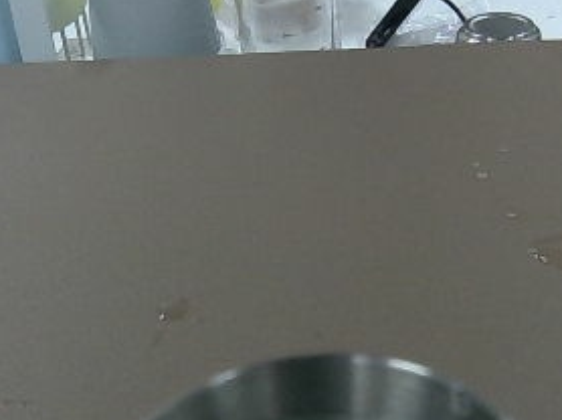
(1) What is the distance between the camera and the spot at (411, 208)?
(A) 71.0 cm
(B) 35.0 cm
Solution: (B) 35.0 cm
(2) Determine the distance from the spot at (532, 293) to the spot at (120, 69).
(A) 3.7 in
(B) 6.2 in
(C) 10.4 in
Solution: (C) 10.4 in
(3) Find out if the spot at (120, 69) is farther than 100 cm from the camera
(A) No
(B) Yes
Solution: (A) No
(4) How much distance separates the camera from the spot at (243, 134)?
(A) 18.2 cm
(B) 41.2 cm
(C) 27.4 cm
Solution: (B) 41.2 cm
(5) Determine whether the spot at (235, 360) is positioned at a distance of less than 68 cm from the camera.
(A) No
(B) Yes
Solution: (B) Yes
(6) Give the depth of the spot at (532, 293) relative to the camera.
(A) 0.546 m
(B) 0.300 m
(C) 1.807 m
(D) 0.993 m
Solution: (B) 0.300 m
